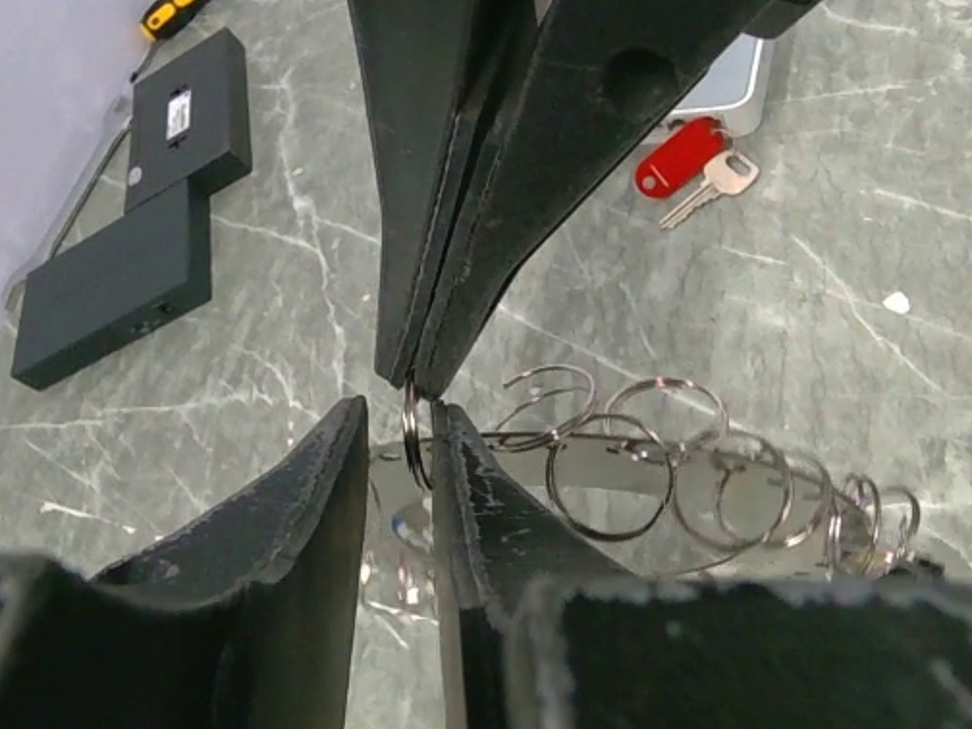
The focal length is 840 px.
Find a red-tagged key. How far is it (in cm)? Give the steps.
Location: (699, 141)
Opposite edges: (640, 192), (719, 126)
Size in the image = sqrt((719 - 640)^2 + (192 - 126)^2) = 103 px
True size: about 4.9 cm
Depth = focal length * true size / size in the image = 840 * 4.9 / 103 = 40.0 cm
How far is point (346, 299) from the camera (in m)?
0.496
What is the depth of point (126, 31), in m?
0.762
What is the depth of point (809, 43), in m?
0.426
